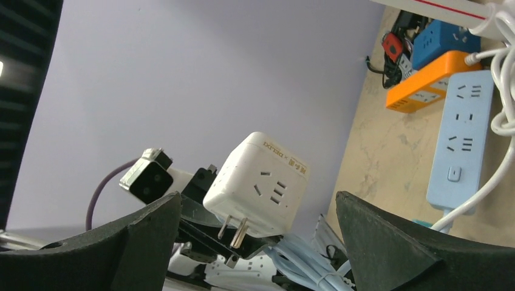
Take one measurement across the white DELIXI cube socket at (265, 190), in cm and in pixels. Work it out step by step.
Real size ≈ 6.4 cm
Opposite edges: (222, 165), (297, 208)
Size in the image = √((297 - 222)² + (208 - 165)²) = 86 px
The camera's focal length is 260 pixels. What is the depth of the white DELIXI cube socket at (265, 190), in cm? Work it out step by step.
Distance = focal length × real size / size in the image = 260 × 6.4 / 86 = 19.3 cm
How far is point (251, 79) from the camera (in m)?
0.780
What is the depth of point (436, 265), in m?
0.062
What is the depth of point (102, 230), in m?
0.086
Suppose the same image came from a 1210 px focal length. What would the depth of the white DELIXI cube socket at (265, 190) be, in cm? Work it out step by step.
Distance = focal length × real size / size in the image = 1210 × 6.4 / 86 = 90.0 cm
